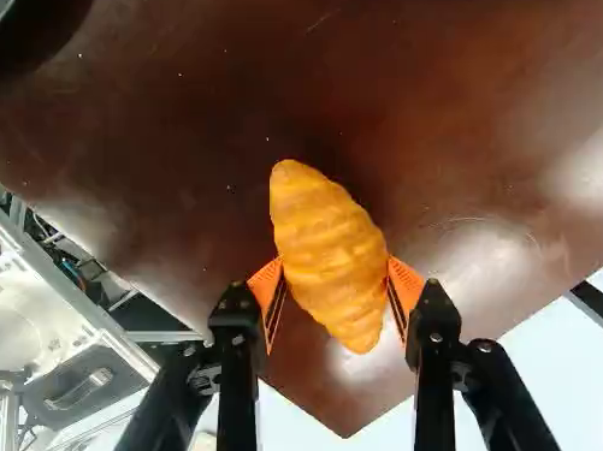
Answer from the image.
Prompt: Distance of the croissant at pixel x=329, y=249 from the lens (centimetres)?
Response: Approx. 16.0 centimetres.

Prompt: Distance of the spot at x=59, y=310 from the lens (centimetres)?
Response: Approx. 48.7 centimetres.

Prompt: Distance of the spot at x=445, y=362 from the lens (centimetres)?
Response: Approx. 10.8 centimetres.

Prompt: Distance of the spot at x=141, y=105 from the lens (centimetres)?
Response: Approx. 18.6 centimetres.

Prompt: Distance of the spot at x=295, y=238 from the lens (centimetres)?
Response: Approx. 16.4 centimetres.

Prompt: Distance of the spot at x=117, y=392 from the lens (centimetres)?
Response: Approx. 60.2 centimetres.

